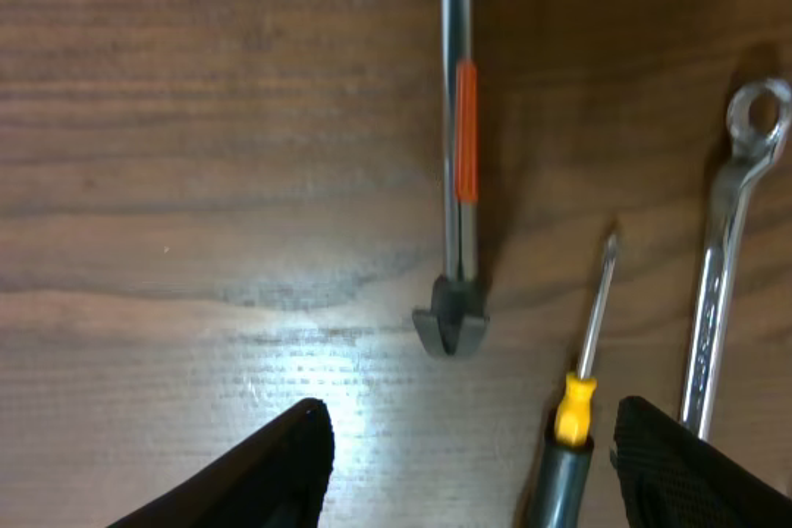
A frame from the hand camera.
1. how far ahead of the gripper tips is the black tool handle located at (552, 503) along its axis
Approximately 48 millimetres.
2. Where is the black tool handle located at (552, 503) vertically relative to where my hand is pointing, in the wrist camera image?
Target offset 79 millimetres down.
3. Which horizontal and vertical shift centers the end effector on the wrench located at (757, 147)?
Just 91 millimetres right and 42 millimetres up.
